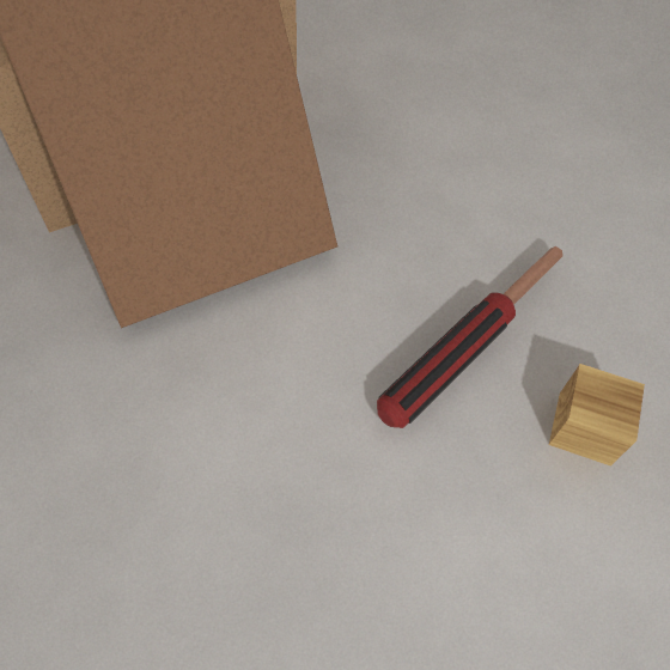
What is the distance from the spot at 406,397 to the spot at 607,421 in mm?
about 71 mm
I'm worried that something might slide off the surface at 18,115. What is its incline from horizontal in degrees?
about 90 deg
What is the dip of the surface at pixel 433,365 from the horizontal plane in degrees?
about 7 deg
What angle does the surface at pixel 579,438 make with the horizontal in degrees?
about 90 deg
